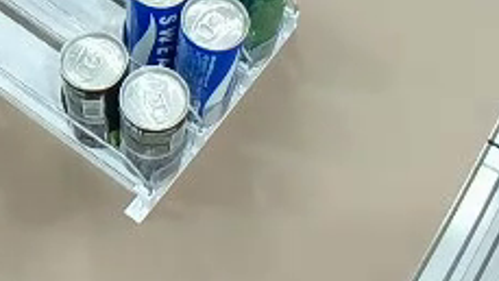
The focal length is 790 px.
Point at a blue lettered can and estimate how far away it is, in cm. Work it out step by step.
Location: (212, 20)
Edges: (177, 55), (240, 62)
Apparent size = √((240 − 177)² + (62 − 55)²) = 63 px
Physical size ≈ 4.9 cm
Depth = focal length × physical size ÷ apparent size = 790 × 4.9 ÷ 63 = 61.4 cm
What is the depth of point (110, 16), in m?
0.74
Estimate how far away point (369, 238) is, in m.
0.67
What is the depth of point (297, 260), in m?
0.65
